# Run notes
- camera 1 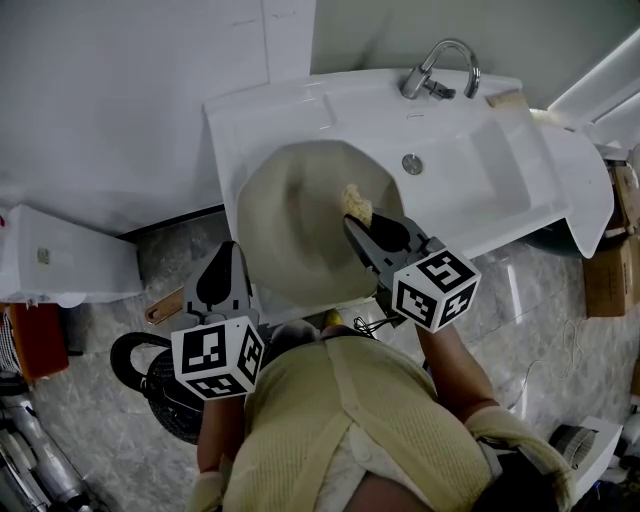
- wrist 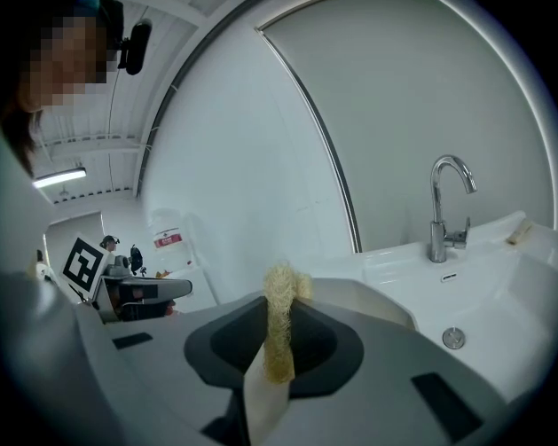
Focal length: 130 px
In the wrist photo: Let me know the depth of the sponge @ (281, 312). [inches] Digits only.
3.5
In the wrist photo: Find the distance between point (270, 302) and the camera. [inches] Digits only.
3.7
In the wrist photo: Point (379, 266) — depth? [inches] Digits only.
13.1
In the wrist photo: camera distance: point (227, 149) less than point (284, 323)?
no
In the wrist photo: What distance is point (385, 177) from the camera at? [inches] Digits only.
16.6
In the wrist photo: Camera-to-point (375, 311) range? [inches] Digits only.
5.9
